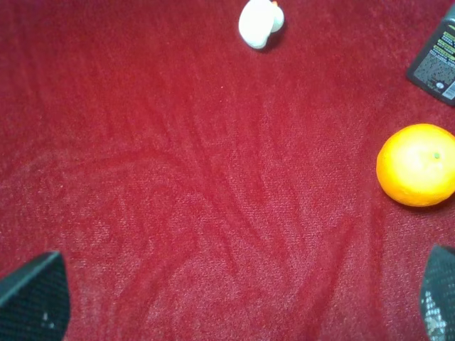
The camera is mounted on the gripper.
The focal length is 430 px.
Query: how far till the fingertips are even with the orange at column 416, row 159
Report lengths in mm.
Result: 253 millimeters
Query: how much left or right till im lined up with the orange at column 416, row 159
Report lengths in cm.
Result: Right by 16.1 centimeters
